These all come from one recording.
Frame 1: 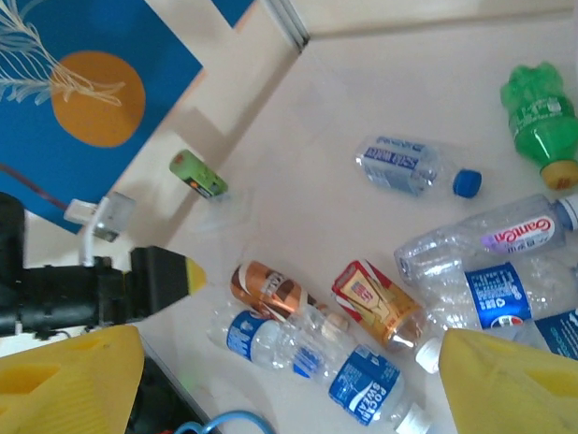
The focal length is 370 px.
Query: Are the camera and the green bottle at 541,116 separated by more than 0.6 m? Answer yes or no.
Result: no
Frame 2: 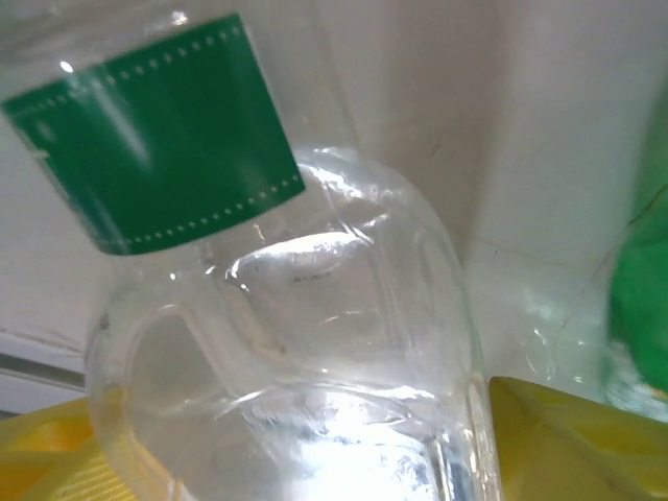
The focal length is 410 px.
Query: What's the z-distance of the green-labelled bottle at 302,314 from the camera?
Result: 0.105 m
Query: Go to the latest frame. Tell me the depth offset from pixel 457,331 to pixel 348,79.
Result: -0.044 m
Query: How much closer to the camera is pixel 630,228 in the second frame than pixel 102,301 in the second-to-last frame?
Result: 0.203 m
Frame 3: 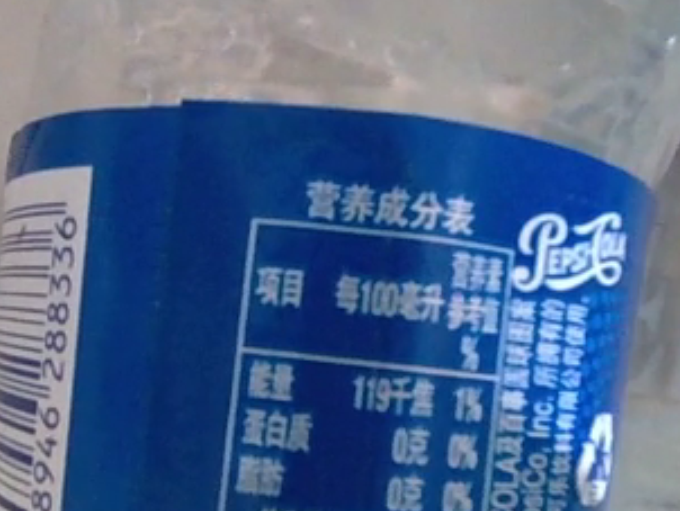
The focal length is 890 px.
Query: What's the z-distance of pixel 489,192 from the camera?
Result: 0.058 m
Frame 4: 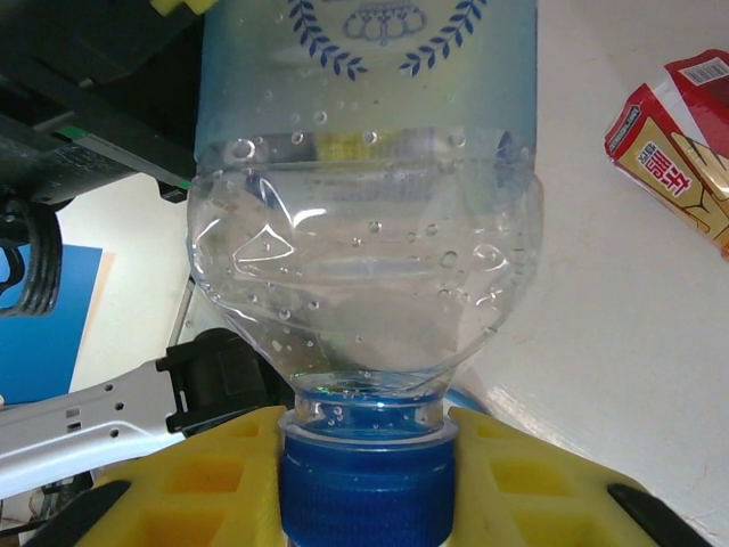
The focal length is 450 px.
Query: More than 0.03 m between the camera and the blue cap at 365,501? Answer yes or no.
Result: yes
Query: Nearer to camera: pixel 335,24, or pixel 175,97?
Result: pixel 335,24
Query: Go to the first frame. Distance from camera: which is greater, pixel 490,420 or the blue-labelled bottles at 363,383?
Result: the blue-labelled bottles at 363,383
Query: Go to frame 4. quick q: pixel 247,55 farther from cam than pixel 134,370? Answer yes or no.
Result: no
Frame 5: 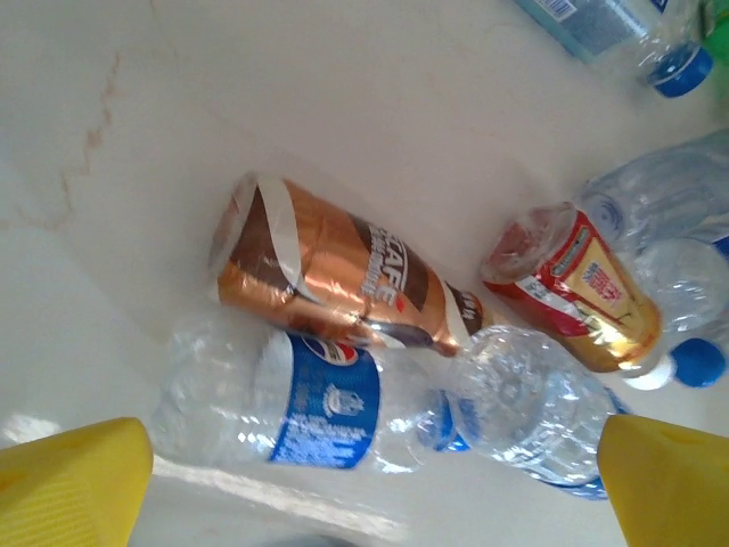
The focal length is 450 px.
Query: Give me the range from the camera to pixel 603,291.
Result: 0.235 m
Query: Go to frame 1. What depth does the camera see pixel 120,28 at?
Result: 0.625 m
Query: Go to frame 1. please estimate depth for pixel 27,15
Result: 0.537 m
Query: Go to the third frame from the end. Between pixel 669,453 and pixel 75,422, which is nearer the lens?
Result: pixel 75,422
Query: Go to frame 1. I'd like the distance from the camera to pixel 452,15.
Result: 0.621 m
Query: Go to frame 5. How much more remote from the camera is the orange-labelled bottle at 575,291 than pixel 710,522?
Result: 0.167 m
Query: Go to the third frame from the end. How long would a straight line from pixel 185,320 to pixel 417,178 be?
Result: 0.017 m
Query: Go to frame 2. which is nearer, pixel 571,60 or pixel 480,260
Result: pixel 571,60
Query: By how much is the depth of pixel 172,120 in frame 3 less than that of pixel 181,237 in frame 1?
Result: 0.654 m
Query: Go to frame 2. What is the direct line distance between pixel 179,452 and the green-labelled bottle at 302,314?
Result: 0.041 m
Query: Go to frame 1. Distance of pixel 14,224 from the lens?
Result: 0.260 m
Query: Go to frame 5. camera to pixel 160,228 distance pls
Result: 0.211 m
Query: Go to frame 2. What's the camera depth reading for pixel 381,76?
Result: 0.077 m
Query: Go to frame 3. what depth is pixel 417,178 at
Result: 0.057 m
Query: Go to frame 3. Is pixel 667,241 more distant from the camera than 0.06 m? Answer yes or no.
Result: yes
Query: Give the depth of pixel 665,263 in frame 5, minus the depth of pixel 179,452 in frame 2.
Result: 0.183 m
